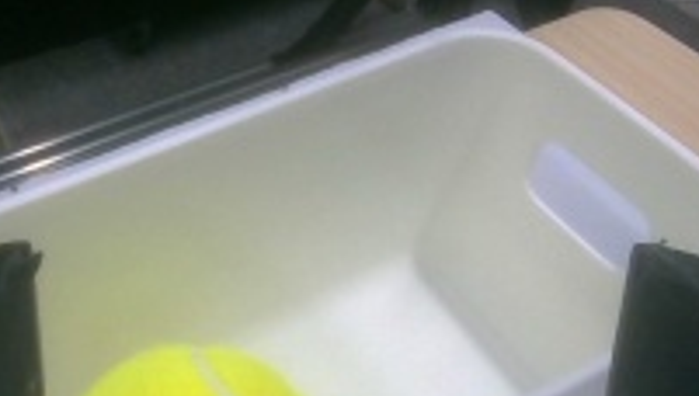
Relative to the camera, is the surface at 610,64 nearer than the surface at 116,293? (yes/no)
No.
Checking: how far is the surface at 81,158 from the surface at 690,269?
122.3 cm.
Is the surface at 53,199 out past 30 cm from the camera? (yes/no)
No.
Work out which of the surface at 81,158 and the surface at 533,12 is closer to the camera.
The surface at 81,158.
The surface at 519,22 is further than the surface at 690,269 by how much?
134.1 cm.
